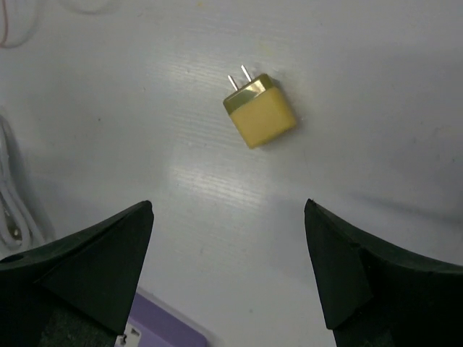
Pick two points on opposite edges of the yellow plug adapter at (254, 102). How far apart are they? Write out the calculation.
Physical span ≈ 4.1 cm
Opposite edges: (230, 117), (278, 89)
Apparent span = √((278 - 230)² + (117 - 89)²) = 56 px
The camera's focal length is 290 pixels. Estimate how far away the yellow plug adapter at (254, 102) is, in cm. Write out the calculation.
Distance from the camera = focal length · physical span / apparent span = 290 · 4.1 / 56 = 21.2 cm
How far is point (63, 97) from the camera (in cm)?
30.0
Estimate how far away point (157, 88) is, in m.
0.261
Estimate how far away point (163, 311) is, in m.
0.303
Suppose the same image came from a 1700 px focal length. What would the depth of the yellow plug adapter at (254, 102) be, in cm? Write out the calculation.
Distance from the camera = focal length · physical span / apparent span = 1700 · 4.1 / 56 = 124.5 cm
